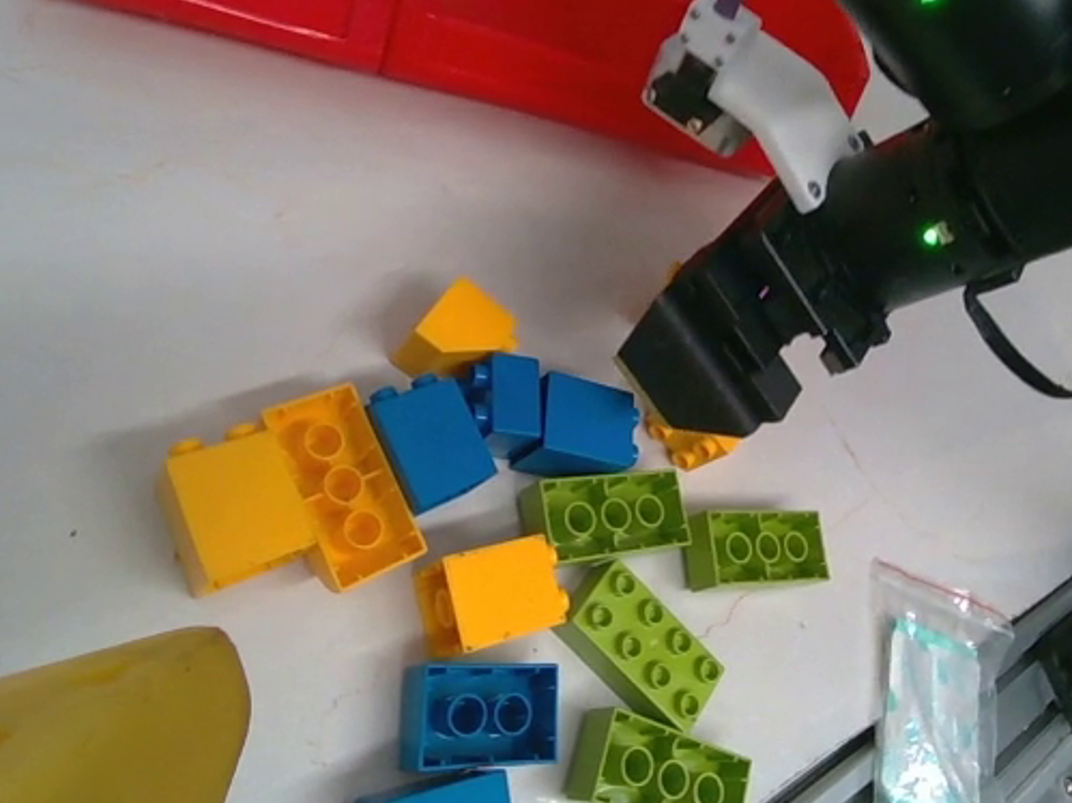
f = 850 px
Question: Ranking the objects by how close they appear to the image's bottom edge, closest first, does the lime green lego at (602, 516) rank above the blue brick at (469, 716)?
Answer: No.

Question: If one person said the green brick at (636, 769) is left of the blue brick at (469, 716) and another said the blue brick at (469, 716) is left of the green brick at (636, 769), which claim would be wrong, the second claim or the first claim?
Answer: The first claim.

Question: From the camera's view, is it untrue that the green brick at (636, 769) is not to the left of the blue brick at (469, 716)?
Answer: No.

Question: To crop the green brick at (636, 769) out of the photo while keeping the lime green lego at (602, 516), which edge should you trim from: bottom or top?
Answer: Bottom.

